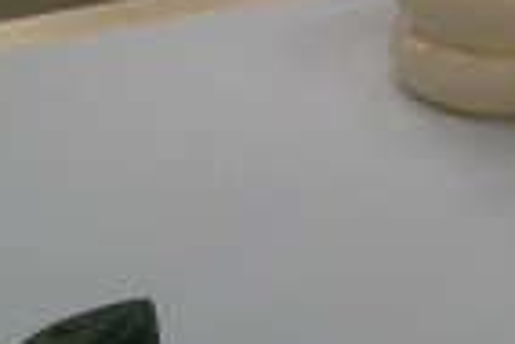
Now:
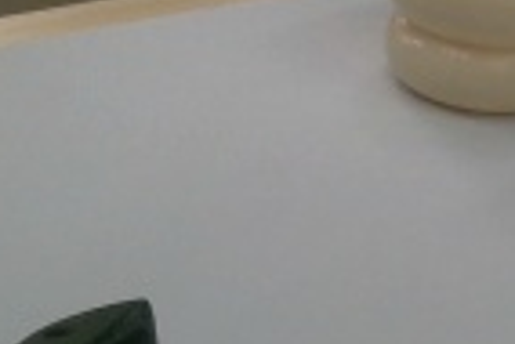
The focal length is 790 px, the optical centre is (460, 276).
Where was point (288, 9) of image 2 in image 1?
[292, 12]
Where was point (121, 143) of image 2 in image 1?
[125, 146]
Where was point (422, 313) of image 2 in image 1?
[423, 316]
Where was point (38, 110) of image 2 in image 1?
[42, 113]
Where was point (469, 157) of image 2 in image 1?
[472, 160]
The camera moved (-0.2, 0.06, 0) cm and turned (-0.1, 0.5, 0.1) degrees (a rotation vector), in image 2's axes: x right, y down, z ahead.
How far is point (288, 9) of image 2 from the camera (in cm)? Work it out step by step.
Match in image 1: (292, 12)
Lens distortion: small
With the camera's turn undone = (292, 12) rotated by (0.1, -0.5, -0.1) degrees = (284, 10)
Disparity in x = 284 - 288 = -4 px, too small to triangulate
Estimated depth ~ 46.3 cm
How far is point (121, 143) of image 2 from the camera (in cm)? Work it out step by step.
Match in image 1: (125, 146)
Lens distortion: small
With the camera's turn undone = (125, 146) rotated by (0.1, -0.5, -0.1) degrees = (117, 145)
Disparity in x = 117 - 121 = -4 px, too small to triangulate
Estimated depth ~ 32.7 cm
